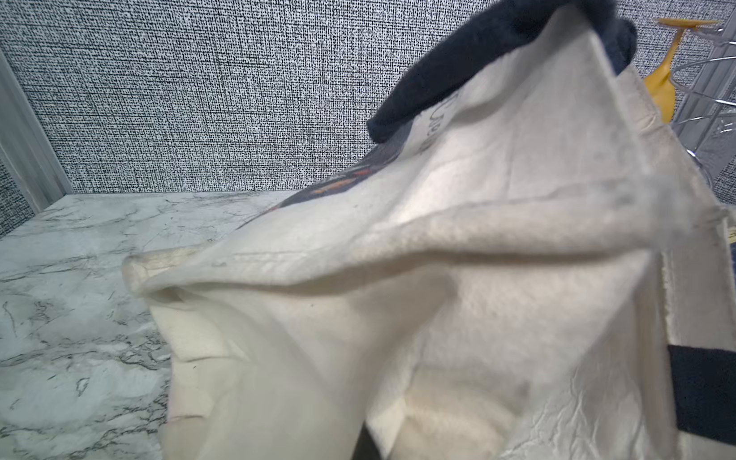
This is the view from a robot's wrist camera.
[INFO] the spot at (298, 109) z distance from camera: 0.524 m.
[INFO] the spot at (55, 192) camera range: 0.507 m.
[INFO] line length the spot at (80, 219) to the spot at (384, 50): 0.501 m.
